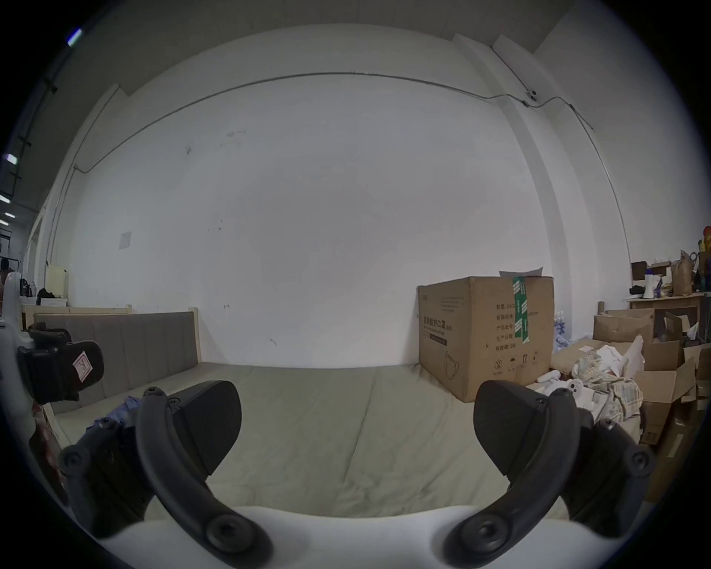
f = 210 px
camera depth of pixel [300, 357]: 124 cm
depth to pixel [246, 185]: 130 cm
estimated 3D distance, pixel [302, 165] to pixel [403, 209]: 79 cm
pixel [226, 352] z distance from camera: 121 cm
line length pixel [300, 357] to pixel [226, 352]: 53 cm
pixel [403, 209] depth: 135 cm
